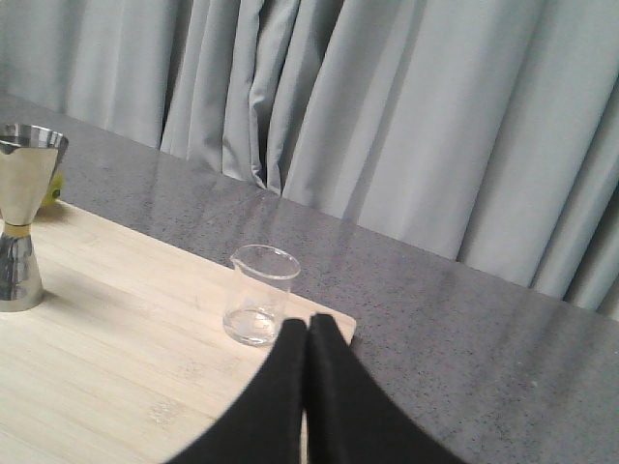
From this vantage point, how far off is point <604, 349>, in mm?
The depth is 586mm.

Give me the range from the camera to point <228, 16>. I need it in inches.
That's 28.7in.

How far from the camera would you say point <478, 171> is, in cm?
Estimated at 69.7cm.

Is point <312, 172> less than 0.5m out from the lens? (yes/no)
no

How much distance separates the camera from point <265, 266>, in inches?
Roughly 14.1in.

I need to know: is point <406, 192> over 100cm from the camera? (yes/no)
no

